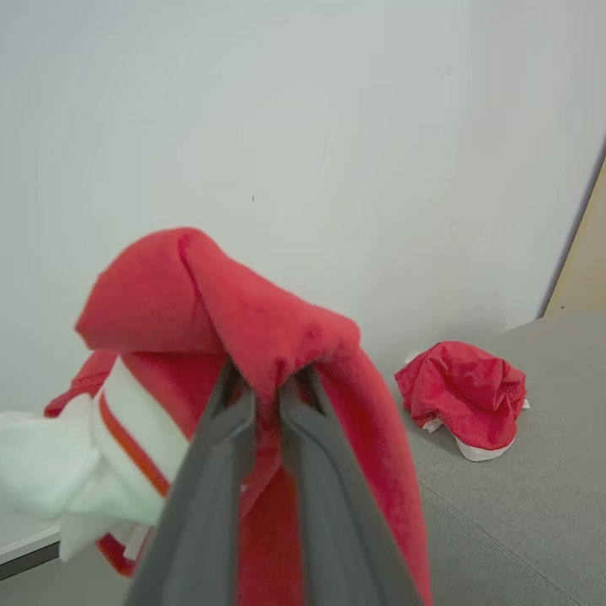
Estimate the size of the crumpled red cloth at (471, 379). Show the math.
Real size ~ 11.0 cm
Edges: (442, 425), (488, 354)
Size in pixels = sqrt((488 - 442)**2 + (425 - 354)**2) = 85 px
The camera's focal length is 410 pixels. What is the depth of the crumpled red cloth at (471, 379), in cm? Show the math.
Depth = focal length * real size / size in pixels = 410 * 11.0 / 85 = 53.1 cm
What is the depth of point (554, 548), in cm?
41.4
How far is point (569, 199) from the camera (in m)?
1.354
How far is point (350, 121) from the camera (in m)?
0.698
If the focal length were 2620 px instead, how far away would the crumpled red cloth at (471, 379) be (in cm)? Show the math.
Depth = focal length * real size / size in pixels = 2620 * 11.0 / 85 = 339.1 cm
